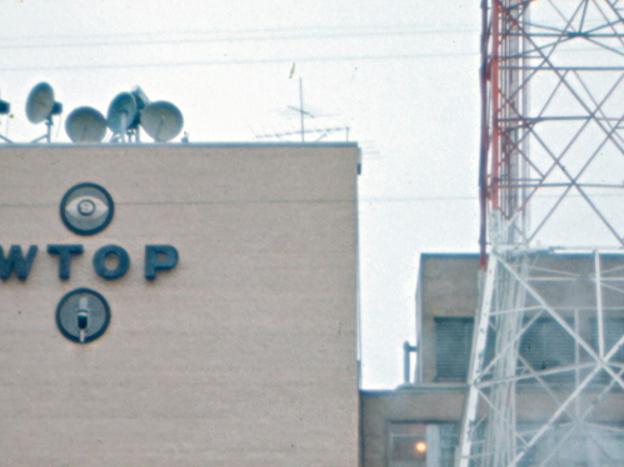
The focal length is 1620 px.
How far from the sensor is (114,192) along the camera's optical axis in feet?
150

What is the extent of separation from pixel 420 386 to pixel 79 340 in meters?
9.91

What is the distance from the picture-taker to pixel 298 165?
46.2m

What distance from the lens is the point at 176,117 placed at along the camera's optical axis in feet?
157

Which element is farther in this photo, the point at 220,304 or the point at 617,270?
the point at 220,304

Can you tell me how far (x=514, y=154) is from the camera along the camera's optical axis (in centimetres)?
3750

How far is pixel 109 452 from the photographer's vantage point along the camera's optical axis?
43.6m

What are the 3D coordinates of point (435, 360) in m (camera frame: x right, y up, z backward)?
(3.85, -3.95, -50.19)

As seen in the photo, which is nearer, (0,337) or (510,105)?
(510,105)

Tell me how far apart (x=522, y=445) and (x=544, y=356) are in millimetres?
6932

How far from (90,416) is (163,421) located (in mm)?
2004

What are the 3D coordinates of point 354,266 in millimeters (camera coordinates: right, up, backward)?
(1185, -927, -45070)

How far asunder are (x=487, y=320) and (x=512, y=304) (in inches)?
44.1

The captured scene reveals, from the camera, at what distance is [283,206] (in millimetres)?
45788

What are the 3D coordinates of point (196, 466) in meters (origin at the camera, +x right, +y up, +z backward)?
(-3.10, -6.29, -43.37)

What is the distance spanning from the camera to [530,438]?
37.2m

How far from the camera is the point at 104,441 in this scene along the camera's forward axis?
144 feet

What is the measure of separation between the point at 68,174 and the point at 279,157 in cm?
601

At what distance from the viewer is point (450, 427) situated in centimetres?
4639

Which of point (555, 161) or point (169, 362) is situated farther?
point (169, 362)

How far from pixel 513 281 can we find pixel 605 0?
6.91m
